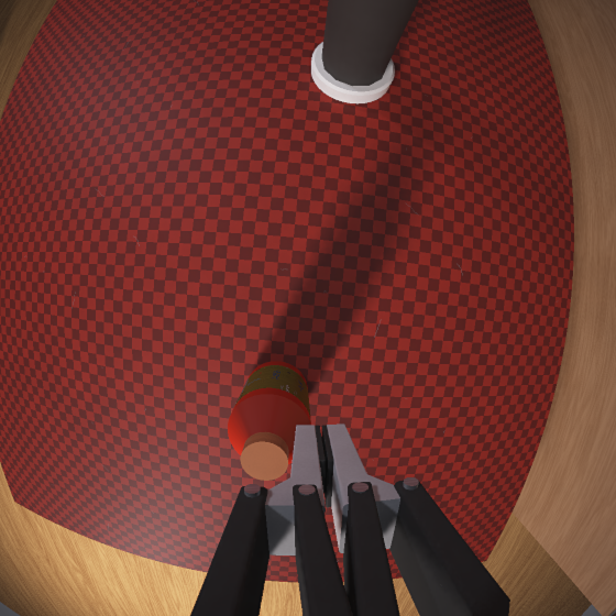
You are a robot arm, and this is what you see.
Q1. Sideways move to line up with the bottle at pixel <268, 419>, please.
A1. Left by 2.9 cm.

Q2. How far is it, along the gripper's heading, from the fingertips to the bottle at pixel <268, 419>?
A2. 7.3 cm.

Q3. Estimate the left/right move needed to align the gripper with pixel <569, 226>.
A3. Right by 34.3 cm.

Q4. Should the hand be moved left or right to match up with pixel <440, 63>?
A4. Right.

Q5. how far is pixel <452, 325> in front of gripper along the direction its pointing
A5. 18.0 cm.

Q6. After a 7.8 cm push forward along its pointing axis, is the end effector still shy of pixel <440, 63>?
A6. Yes.

